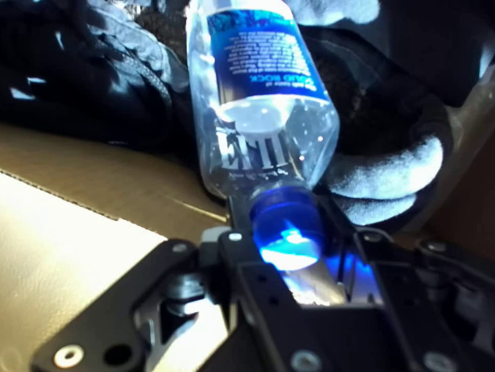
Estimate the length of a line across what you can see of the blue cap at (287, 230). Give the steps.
Actual size ≈ 3.4 cm
Opposite edges: (277, 187), (297, 269)
Apparent size = √((297 - 277)² + (269 - 187)²) = 84 px
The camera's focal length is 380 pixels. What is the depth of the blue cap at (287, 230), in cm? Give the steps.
Depth = focal length · actual size / apparent size = 380 · 3.4 / 84 = 15.4 cm
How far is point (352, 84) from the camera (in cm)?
23.5
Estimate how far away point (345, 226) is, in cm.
13.8
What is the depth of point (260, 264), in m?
0.104
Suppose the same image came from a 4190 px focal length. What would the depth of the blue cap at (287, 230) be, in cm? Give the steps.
Depth = focal length · actual size / apparent size = 4190 · 3.4 / 84 = 169.6 cm
